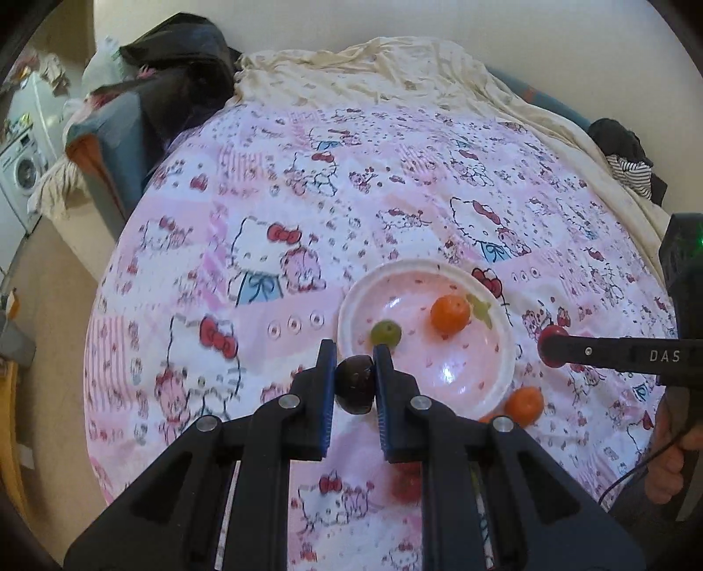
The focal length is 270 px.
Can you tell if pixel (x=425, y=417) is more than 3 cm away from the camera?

yep

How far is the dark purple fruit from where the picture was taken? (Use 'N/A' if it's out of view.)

10.3 cm

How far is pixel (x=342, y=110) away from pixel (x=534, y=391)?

78.7 cm

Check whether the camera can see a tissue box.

nope

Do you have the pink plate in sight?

yep

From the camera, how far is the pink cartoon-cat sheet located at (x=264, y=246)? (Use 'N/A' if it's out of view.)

31.5 cm

